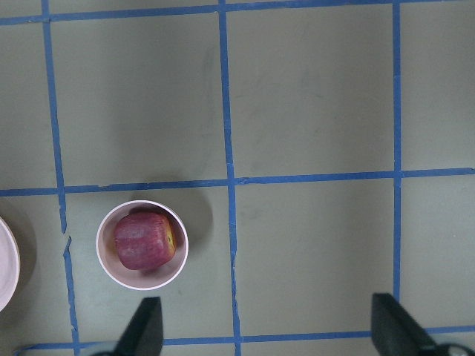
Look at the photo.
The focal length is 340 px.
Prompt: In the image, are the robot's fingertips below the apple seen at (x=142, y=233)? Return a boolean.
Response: True

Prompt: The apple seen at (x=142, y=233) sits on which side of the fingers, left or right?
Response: left

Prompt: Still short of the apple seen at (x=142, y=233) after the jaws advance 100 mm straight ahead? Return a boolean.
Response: True

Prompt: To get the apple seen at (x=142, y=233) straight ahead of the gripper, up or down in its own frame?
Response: Down

